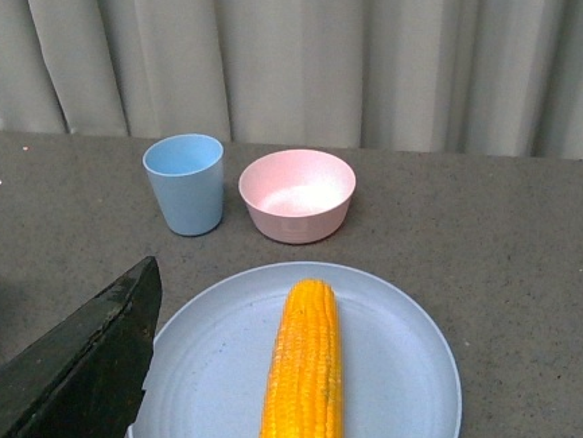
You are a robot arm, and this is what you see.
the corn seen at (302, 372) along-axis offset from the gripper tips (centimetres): 15
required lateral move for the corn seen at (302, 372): left
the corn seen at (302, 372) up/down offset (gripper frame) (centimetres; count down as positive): 23
